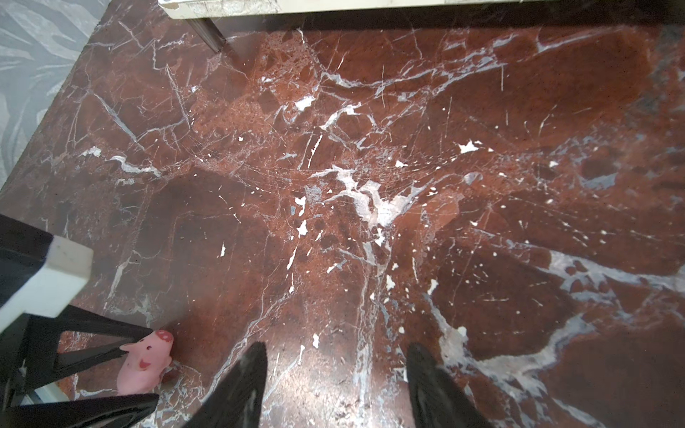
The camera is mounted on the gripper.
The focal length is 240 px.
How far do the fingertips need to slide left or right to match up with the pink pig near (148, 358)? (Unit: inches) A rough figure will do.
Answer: left: 6 inches
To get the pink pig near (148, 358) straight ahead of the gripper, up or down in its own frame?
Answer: down
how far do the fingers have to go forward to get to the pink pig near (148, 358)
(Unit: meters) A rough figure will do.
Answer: 0.07 meters
